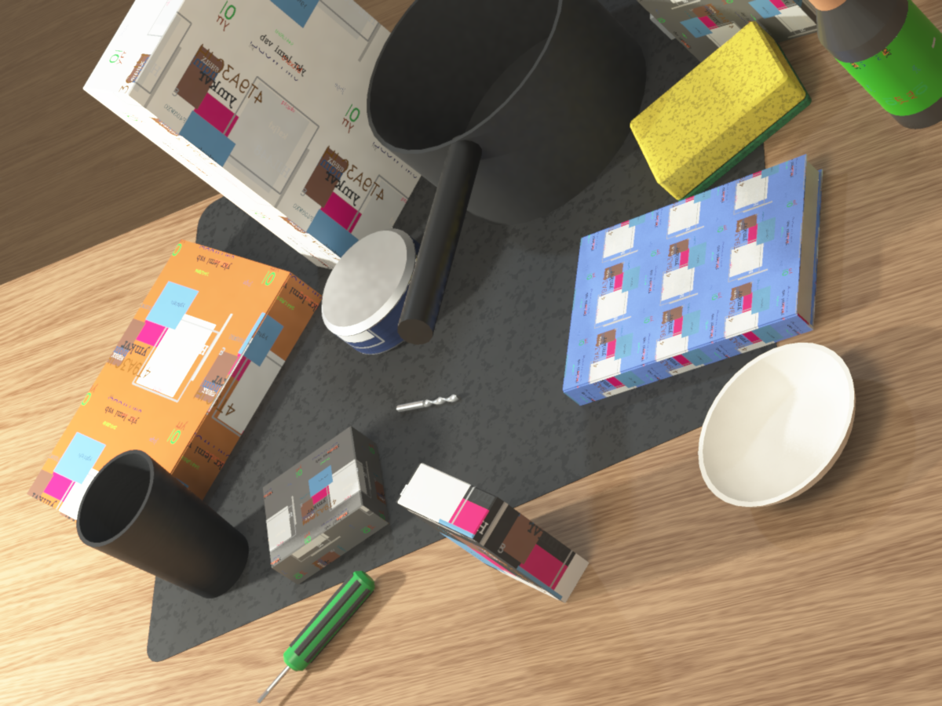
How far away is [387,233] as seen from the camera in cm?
172.6

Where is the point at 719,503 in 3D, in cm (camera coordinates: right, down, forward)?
(14.3, 8.6, 143.9)

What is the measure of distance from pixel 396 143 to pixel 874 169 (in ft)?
1.187

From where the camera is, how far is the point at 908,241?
1445 millimetres

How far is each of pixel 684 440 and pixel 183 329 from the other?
49.2cm

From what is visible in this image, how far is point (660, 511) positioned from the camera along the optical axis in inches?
57.76

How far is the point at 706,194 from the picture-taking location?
1553 mm

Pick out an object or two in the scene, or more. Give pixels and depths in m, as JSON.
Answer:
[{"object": "screwdriver", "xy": [325, 625], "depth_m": 1.592}]

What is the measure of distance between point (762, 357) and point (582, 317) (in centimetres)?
16.5

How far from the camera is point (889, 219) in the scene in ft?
4.805

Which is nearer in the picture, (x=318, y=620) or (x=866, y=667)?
(x=866, y=667)

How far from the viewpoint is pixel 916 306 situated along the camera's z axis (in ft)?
4.644

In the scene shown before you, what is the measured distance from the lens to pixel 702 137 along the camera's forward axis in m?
1.564

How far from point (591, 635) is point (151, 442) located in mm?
460

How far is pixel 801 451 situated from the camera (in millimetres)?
1411

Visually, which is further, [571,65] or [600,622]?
[571,65]

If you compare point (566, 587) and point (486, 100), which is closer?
point (566, 587)

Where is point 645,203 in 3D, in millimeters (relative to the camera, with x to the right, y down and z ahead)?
(113, -97, 1617)
